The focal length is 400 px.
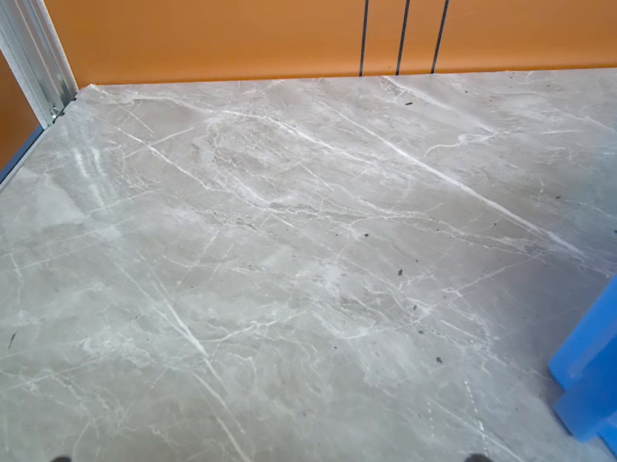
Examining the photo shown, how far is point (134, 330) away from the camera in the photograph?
0.672 feet

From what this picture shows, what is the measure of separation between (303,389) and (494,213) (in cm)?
16.4

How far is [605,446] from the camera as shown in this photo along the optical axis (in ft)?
0.544

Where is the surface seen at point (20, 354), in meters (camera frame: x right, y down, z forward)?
(-0.153, 0.061, 0.195)

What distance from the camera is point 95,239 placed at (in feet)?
0.826

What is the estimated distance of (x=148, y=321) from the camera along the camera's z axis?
209 millimetres

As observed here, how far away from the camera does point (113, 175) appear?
0.300m

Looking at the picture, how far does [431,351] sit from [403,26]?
323mm

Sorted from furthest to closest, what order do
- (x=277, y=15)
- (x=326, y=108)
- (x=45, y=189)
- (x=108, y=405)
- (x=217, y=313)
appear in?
(x=277, y=15)
(x=326, y=108)
(x=45, y=189)
(x=217, y=313)
(x=108, y=405)

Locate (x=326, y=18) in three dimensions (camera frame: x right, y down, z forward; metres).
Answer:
(0.016, -0.193, 0.402)

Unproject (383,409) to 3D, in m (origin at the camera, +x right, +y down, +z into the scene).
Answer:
(0.033, 0.075, 0.177)

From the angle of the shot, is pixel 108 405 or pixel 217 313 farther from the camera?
pixel 217 313

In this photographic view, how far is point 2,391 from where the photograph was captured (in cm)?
18.1

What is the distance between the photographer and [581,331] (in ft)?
0.536

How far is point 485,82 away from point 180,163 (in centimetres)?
28.0

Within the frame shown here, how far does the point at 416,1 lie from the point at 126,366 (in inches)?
15.18

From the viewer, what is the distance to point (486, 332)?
0.203 meters

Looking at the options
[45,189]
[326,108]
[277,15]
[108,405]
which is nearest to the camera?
[108,405]

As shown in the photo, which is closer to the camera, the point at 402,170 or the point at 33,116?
the point at 402,170

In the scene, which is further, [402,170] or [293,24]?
[293,24]

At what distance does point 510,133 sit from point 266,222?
0.203m

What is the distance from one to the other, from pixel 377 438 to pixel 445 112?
26.4cm

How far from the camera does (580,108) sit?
347 millimetres
